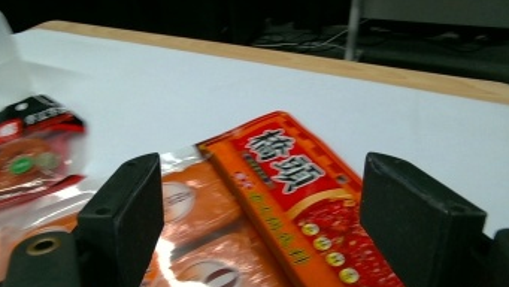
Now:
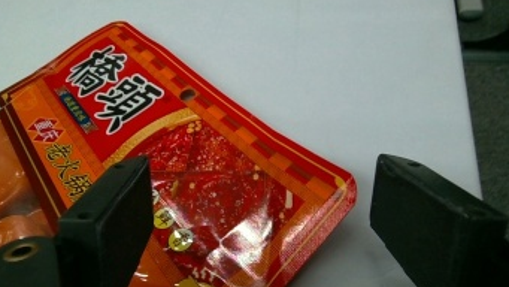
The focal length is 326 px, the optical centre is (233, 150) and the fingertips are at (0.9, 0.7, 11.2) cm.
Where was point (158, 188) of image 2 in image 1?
[326, 239]
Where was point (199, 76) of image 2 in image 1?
[349, 168]
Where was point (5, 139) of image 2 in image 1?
[217, 180]
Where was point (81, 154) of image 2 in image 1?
[270, 203]
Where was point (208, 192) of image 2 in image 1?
[364, 249]
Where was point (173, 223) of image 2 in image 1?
[342, 264]
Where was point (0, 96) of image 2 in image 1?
[198, 146]
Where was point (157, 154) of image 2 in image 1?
[324, 216]
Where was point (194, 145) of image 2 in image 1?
[351, 216]
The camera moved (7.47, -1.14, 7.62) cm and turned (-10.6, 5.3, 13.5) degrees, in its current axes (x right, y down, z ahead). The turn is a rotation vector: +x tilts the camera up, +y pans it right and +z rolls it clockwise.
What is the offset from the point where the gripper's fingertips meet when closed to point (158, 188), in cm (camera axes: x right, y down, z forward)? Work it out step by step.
Same point in image 1: (326, 239)
Lens distortion: small
Without the rotation = (326, 239) rotated by (10.6, -5.3, -13.5) degrees = (303, 157)
Parallax in x = 303 - 158 = 145 px
Pixels from centre = 303 - 233 = 70 px
Depth = (focal length * move right - pixels from centre * move ahead) / parallax = (326 * 7.47 - 70 * 7.62) / 145 = (2435.22 - 533.4) / 145 = 1901.82 / 145 = 13.1 cm
Right of the camera = (x - centre x) * depth / focal length = (158 - 233) * 13.1 / 326 = -3.0 cm
Down from the camera = (y - centre y) * depth / focal length = (188 - 150) * 13.1 / 326 = 1.5 cm
From the fingertips = (right, down, depth) - fingertips = (-3.0, 1.5, 13.1) - (0.9, 0.7, 11.2) = (-3.9, 0.8, 1.9) cm
Between the fingers? no
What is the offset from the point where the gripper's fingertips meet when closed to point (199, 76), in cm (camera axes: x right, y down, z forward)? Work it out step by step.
Same point in image 1: (349, 168)
Lens distortion: small
Without the rotation = (349, 168) rotated by (10.6, -5.3, -13.5) degrees = (312, 84)
Parallax in x = 312 - 199 = 113 px
Pixels from centre = 312 - 233 = 79 px
Depth = (focal length * move right - pixels from centre * move ahead) / parallax = (326 * 7.47 - 79 * 7.62) / 113 = (2435.22 - 601.98) / 113 = 1833.24 / 113 = 16.2 cm
Right of the camera = (x - centre x) * depth / focal length = (199 - 233) * 16.2 / 326 = -1.7 cm
Down from the camera = (y - centre y) * depth / focal length = (76 - 150) * 16.2 / 326 = -3.7 cm
From the fingertips = (right, down, depth) - fingertips = (-1.7, -3.7, 16.2) - (0.9, 0.7, 11.2) = (-2.6, -4.4, 5.0) cm
Between the fingers? no
